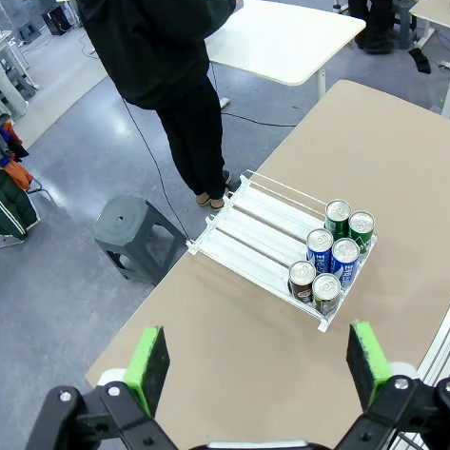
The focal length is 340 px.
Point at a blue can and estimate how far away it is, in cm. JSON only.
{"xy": [344, 252], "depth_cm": 61.7}
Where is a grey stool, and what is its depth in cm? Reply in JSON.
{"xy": [125, 225], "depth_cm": 149.1}
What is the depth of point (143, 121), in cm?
254.8
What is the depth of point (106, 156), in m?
2.416
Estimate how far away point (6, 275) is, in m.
1.973
